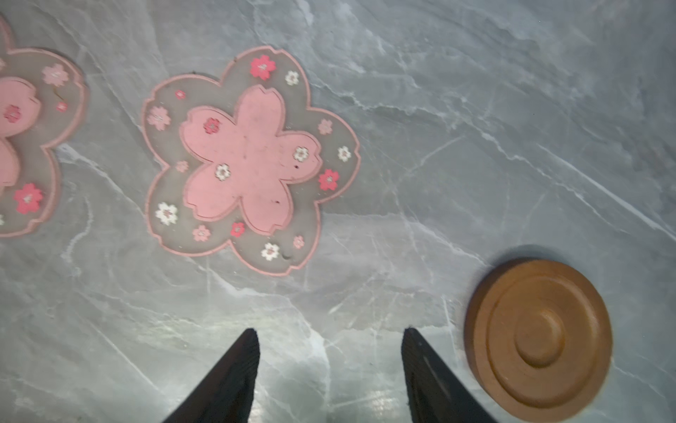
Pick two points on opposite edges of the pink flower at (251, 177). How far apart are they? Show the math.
Physical span ≈ 9.8 cm
Edges: (247, 89), (255, 232)
Span in the image = √((255 - 247)² + (232 - 89)²) = 143 px
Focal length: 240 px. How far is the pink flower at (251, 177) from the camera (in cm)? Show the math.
Distance = focal length · physical span / span in the image = 240 · 9.8 / 143 = 16.4 cm
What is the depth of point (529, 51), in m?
0.197
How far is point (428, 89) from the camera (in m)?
0.188
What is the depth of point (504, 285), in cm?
17.3
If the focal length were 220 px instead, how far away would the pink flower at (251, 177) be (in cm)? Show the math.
Distance = focal length · physical span / span in the image = 220 · 9.8 / 143 = 15.1 cm
